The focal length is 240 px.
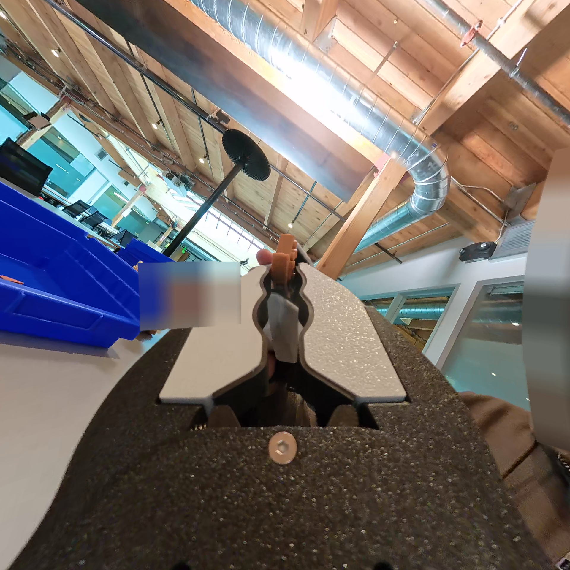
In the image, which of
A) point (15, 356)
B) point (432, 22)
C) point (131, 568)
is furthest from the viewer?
point (432, 22)

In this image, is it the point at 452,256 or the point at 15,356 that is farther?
the point at 452,256

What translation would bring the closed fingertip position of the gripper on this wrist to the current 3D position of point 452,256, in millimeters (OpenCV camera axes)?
(1946, -316, 2632)

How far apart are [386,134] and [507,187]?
1.518 m

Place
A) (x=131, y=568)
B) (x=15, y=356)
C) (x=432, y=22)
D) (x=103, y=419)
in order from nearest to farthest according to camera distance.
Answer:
(x=131, y=568)
(x=103, y=419)
(x=15, y=356)
(x=432, y=22)

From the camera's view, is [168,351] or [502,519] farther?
[168,351]

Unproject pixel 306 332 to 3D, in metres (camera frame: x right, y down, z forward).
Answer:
(0.007, 0.016, 0.083)

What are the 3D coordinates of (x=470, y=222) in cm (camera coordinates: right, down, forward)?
(178.0, -60.1, 230.0)

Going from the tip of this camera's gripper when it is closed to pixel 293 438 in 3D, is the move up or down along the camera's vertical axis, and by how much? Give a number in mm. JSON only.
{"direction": "down", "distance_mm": 42}

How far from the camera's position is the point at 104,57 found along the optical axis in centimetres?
403.5

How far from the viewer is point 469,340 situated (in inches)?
81.98

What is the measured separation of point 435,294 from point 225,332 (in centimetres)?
321.5

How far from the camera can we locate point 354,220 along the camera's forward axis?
6.751ft

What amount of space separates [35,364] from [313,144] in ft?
8.494

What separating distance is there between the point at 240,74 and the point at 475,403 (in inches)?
117.20

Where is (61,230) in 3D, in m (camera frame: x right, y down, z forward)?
(-0.423, -0.103, 0.453)

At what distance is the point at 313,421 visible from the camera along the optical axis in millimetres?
340

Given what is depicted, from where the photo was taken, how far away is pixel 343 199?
90.99 inches

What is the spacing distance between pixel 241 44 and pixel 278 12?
1.441 feet

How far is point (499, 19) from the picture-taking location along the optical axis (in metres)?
1.561

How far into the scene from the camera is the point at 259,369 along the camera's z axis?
0.232ft

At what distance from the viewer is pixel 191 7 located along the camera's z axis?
210.7 cm

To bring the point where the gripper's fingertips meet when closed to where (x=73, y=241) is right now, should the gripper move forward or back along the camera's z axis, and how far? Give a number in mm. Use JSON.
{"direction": "forward", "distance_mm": 326}

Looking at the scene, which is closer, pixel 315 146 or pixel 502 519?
pixel 502 519

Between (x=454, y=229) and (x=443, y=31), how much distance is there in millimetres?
1948

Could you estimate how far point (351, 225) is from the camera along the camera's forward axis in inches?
80.59

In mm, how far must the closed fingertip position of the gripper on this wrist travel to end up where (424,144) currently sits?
2167
